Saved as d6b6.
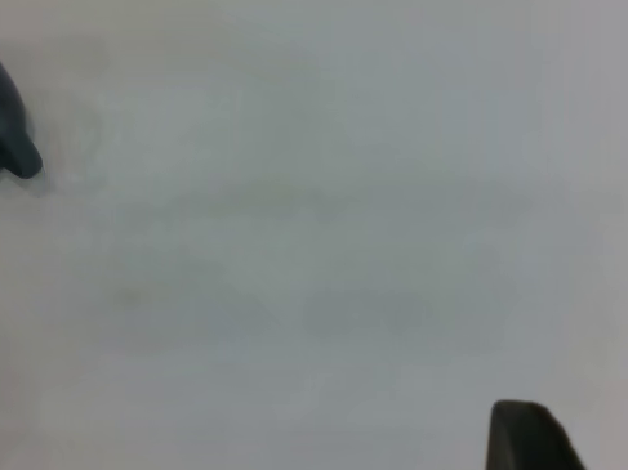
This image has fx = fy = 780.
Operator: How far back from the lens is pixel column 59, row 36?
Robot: Its depth is about 62 cm.
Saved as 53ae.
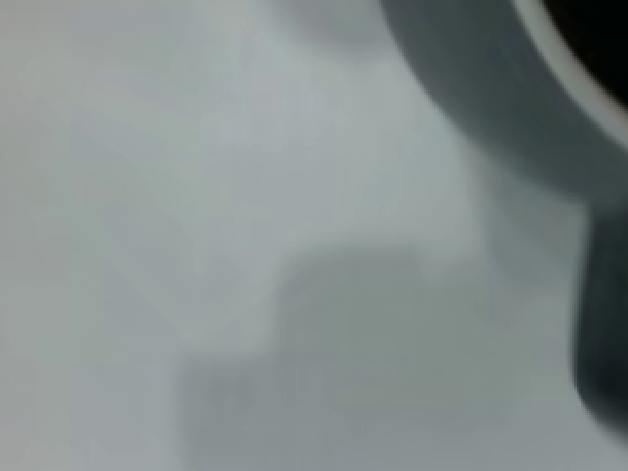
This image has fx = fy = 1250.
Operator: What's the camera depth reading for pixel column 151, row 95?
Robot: Roughly 23 cm.
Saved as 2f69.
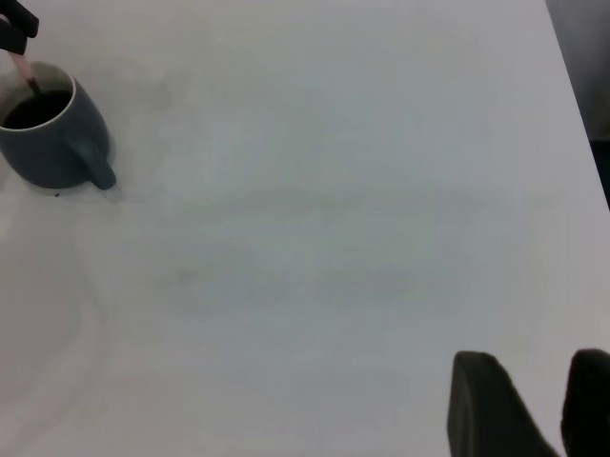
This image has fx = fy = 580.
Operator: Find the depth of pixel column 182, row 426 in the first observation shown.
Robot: About 47 cm from the camera.
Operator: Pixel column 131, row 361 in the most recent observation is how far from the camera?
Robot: Roughly 47 cm.
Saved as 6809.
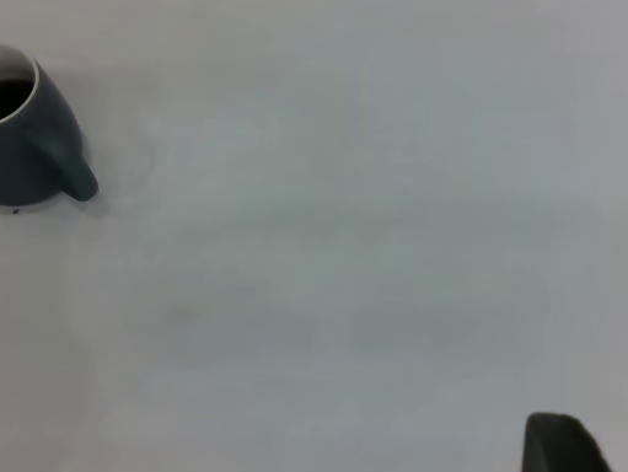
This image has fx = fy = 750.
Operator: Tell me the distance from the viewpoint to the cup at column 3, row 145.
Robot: It's about 51 cm away.
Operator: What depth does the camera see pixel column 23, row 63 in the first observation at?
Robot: About 60 cm.
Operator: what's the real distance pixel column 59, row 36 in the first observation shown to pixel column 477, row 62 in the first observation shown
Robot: Roughly 33 cm in a straight line.
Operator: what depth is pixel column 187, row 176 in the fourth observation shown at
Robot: Roughly 58 cm.
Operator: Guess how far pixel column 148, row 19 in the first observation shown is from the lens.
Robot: Pixel column 148, row 19 in the first observation shown sits about 63 cm away.
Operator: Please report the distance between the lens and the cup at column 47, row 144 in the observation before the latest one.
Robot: Close to 50 cm.
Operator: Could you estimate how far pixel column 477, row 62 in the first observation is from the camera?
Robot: I'd estimate 63 cm.
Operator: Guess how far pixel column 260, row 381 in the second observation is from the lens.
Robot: It's roughly 24 cm from the lens.
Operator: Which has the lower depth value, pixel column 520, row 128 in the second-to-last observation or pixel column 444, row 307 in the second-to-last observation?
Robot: Pixel column 444, row 307 in the second-to-last observation is nearer.
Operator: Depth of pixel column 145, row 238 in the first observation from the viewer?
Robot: It's about 53 cm away.
